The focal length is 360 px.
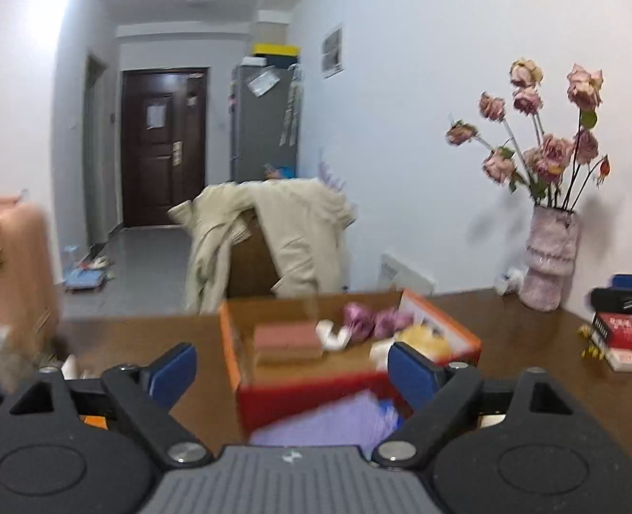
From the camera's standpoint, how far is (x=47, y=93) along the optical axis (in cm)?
182.4

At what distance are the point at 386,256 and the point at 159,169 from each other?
3.661 m

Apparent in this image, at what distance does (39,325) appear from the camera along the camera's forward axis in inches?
15.74

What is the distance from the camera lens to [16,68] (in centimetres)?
165.1

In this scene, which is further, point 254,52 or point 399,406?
point 254,52

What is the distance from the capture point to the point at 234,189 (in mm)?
1142

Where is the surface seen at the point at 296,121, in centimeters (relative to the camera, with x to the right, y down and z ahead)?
(-16.0, -117.2, 295.3)

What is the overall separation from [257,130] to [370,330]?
266.7 centimetres

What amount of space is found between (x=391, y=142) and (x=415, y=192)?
0.983 feet

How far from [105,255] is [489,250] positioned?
11.266 feet

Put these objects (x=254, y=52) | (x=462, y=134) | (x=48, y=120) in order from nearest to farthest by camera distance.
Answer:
(x=462, y=134) → (x=48, y=120) → (x=254, y=52)

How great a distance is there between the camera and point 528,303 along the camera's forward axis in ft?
2.477

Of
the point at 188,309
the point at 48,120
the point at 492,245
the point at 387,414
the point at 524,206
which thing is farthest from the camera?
the point at 48,120

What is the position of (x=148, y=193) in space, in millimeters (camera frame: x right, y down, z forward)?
(-2166, -840, 4268)

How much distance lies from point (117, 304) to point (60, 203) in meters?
0.958

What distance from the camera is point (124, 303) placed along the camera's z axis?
2.241 meters

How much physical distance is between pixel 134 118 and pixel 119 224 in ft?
4.653

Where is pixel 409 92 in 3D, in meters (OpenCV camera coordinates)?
(0.402, -0.695, 1.373)

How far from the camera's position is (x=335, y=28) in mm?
2031

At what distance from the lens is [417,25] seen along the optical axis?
4.034ft

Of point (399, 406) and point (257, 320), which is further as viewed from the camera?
point (257, 320)

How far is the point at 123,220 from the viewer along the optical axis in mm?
4246

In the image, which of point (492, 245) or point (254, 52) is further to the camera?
point (254, 52)
